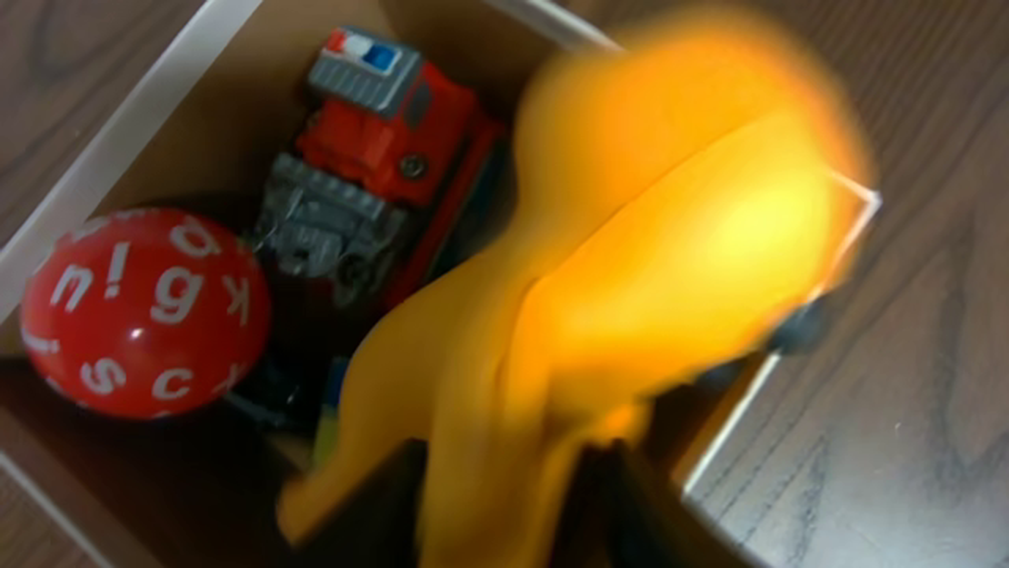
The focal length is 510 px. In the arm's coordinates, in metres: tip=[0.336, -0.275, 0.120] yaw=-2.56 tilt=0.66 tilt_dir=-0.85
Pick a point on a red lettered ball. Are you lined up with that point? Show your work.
Red lettered ball: at (145, 302)
Spot straight below the gripper: (503, 466)
Gap right in the image ≈ -0.099 m
Gap up in the image ≈ 0.035 m
Image right, in the arm's axes = (cos(yaw), sin(yaw)) = (cos(-2.56), sin(-2.56)) = (-0.836, -0.549)
Image up, in the arm's axes = (-sin(yaw), cos(yaw)) = (0.549, -0.836)
Move = gap right × image right + gap up × image up = -0.099 × (-0.836, -0.549) + 0.035 × (0.549, -0.836) = (0.102, 0.025) m
Goal = tip + move = (0.336, -0.275) + (0.102, 0.025) = (0.438, -0.250) m
Distance to move = √(0.102² + 0.025²) = 0.105 m
Lined up (within 0.02 m)? 0.105 ≥ 0.02, so no
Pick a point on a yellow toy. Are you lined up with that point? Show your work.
Yellow toy: at (688, 139)
Spot straight below the gripper: (503, 466)
Gap right in the image ≈ 0.033 m
Gap up in the image ≈ 0.055 m
Image right, in the arm's axes = (cos(yaw), sin(yaw)) = (cos(-2.56), sin(-2.56)) = (-0.836, -0.549)
Image up, in the arm's axes = (-sin(yaw), cos(yaw)) = (0.549, -0.836)
Move = gap right × image right + gap up × image up = 0.033 × (-0.836, -0.549) + 0.055 × (0.549, -0.836) = (0.003, -0.064) m
Goal = tip + move = (0.336, -0.275) + (0.003, -0.064) = (0.339, -0.339) m
Distance to move = √(0.003² + (-0.064)²) = 0.064 m
Lined up (within 0.02 m)? 0.064 ≥ 0.02, so no
